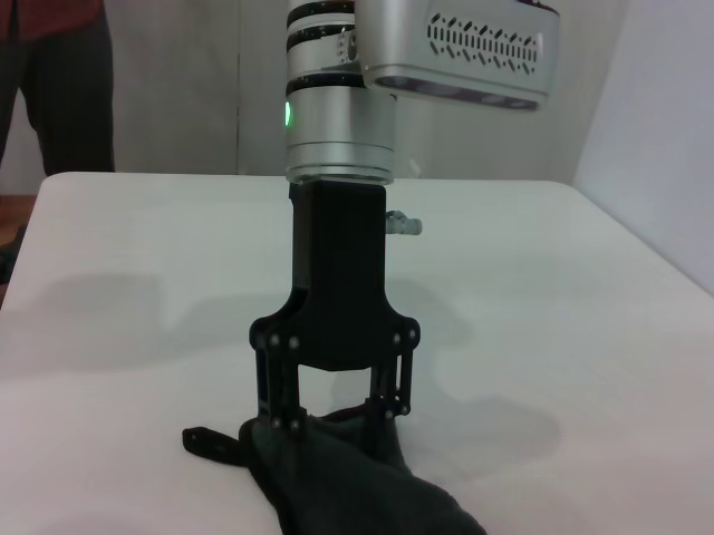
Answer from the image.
1. Tell me: the spot at 520,212 or the spot at 227,90, which is nearer the camera? Format: JSON
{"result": "spot at 520,212"}
2. Tell me: the spot at 360,96 or the spot at 431,376, which is nearer the camera? Format: JSON
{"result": "spot at 360,96"}
3. Tell me: the spot at 11,348 or the spot at 568,298, which is nearer the camera? Format: JSON
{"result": "spot at 11,348"}
4. How far apart are the spot at 134,351 and the spot at 568,298 in real space, point to point? Use centimeters. Format: JSON
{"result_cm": 35.5}
5. please estimate depth for the spot at 134,351
Use centimeters. Format: JSON
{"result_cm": 44.5}
6. Calculate the distance from the spot at 11,348 to the spot at 520,212. Use centimeters. Format: JSON
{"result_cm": 49.9}
7. Estimate the true distance between the spot at 227,90 and the spot at 360,96. Use centimeters. Format: JSON
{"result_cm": 137.2}
